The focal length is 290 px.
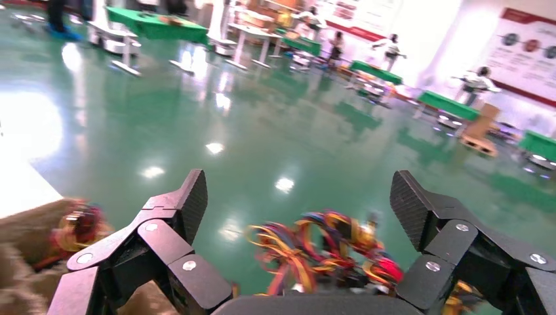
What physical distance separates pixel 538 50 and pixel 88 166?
614.7 centimetres

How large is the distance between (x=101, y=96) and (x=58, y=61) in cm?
94.3

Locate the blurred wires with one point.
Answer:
[328,249]

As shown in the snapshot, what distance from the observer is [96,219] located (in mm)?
389

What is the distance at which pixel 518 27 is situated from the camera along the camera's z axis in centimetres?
442.3

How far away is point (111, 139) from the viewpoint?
2.098 m

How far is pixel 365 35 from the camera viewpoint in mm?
5200

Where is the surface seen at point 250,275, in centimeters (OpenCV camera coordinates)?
(-14.6, 56.1, 139.8)

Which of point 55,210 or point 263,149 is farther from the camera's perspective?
point 263,149

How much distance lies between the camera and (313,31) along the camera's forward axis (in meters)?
5.285

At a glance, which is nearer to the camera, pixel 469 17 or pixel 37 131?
pixel 37 131

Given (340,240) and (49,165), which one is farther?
(49,165)

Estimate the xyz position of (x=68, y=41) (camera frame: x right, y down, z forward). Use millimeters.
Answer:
(-2666, -1500, 3568)

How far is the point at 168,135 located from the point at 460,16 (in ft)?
16.282

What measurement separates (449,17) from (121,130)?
16.965 ft

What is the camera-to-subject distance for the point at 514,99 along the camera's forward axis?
4.795 m

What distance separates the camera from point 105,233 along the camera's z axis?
0.398 meters

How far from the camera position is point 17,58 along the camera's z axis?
2796 millimetres
